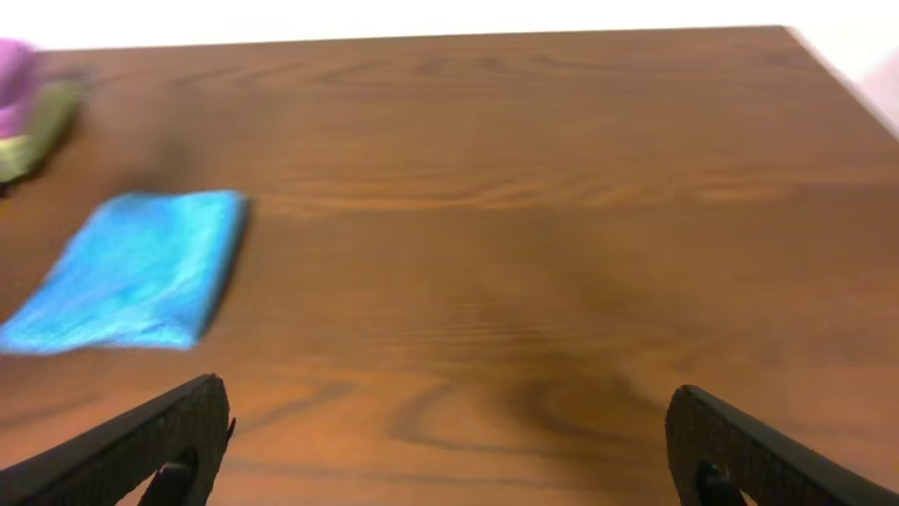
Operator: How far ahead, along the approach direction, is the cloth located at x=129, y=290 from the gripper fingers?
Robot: Approximately 26.6 cm
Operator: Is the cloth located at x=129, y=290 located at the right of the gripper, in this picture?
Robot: No
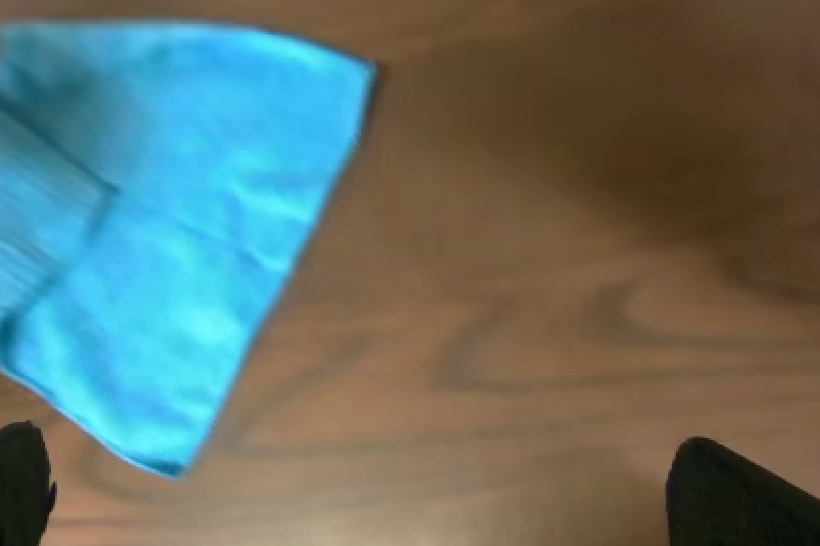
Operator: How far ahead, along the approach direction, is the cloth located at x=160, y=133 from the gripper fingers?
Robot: Approximately 37.5 cm
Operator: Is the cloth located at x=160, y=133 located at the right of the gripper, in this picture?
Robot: No
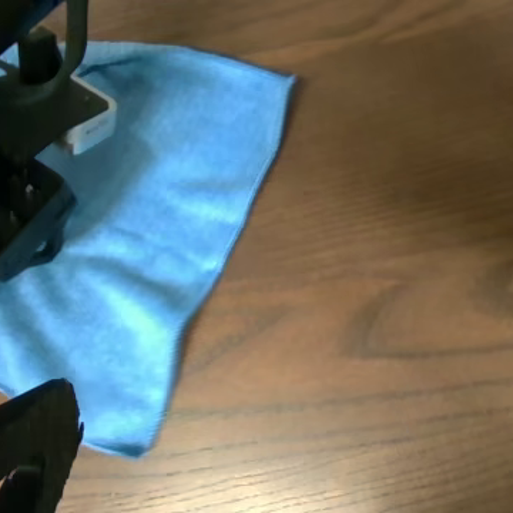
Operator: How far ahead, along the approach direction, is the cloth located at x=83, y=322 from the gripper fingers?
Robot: Approximately 20.3 cm
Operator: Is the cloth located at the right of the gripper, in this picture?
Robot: No
